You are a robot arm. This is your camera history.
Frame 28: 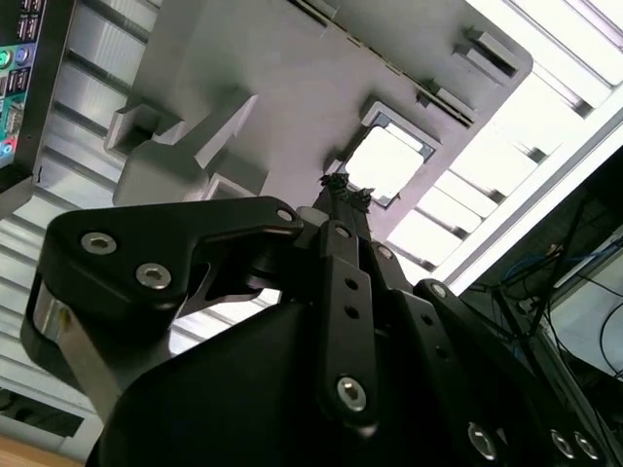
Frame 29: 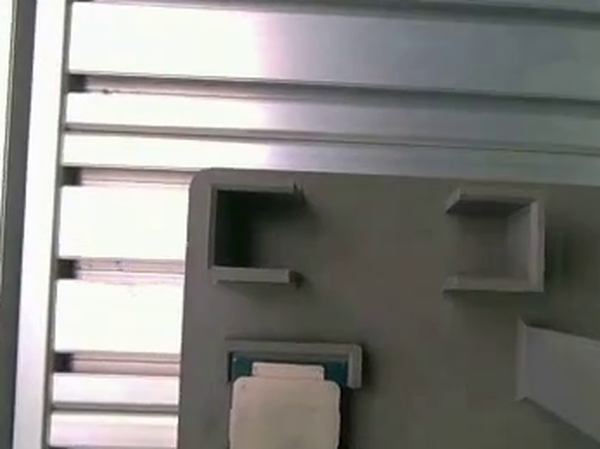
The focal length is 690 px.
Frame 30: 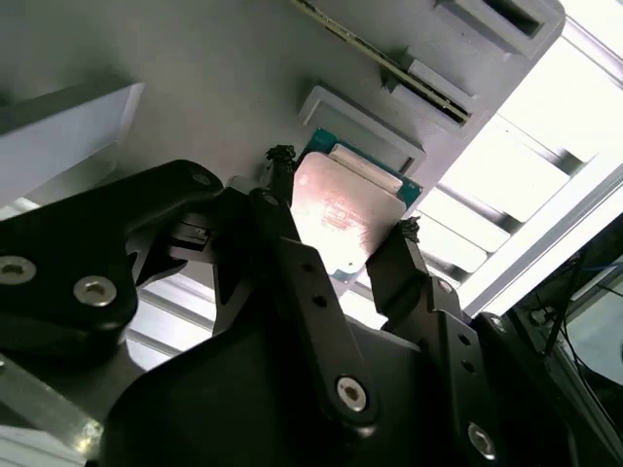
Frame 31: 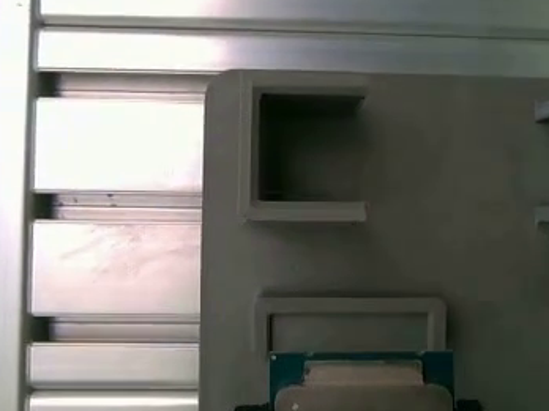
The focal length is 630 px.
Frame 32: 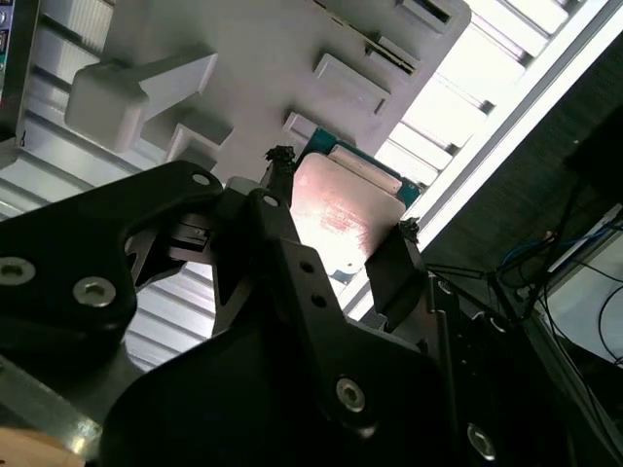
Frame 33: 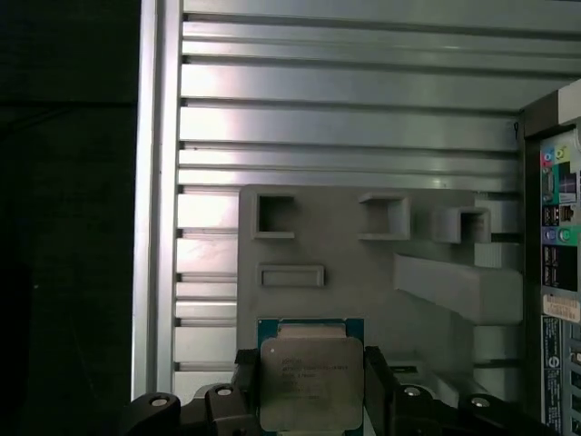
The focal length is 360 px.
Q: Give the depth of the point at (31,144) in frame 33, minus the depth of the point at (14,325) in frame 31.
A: 920mm
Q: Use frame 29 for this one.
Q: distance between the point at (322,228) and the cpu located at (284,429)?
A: around 83mm
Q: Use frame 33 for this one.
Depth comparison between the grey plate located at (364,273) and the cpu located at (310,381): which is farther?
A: the grey plate
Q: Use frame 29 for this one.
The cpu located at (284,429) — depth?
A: around 270mm
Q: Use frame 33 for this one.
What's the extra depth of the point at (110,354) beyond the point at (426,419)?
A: around 1027mm
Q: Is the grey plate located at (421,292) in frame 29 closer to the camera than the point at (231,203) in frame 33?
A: yes
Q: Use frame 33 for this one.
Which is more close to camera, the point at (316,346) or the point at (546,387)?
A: the point at (316,346)
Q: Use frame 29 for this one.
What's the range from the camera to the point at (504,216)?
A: around 284mm
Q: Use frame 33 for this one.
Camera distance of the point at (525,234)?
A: around 325mm
